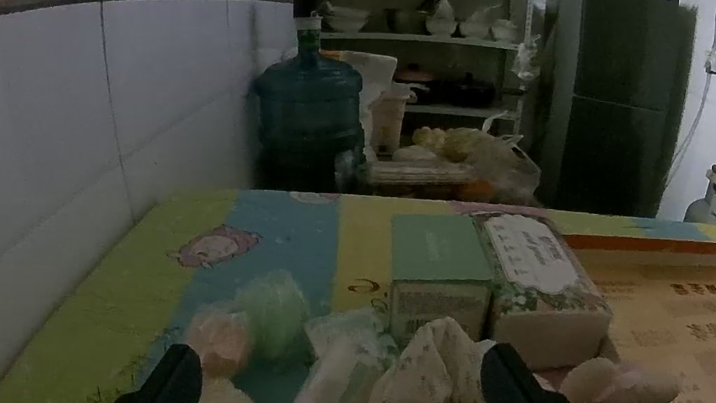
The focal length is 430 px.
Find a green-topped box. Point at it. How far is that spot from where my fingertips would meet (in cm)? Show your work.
Where the fingertips would meet: at (342, 344), depth ≈ 13.1 cm
Green-topped box: at (438, 264), depth ≈ 27.2 cm
Ahead = object depth − fingertip depth = 27.2 − 13.1 = 14.1 cm
Right of the fingertips ≈ 6.1 cm
Down from the fingertips ≈ -1.5 cm
Distance = √(ahead² + right² + down²) = √(14.1² + 6.1² + (-1.5)²) = 15.4 cm
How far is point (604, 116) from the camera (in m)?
1.695
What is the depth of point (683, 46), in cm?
147.9
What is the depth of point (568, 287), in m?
0.259
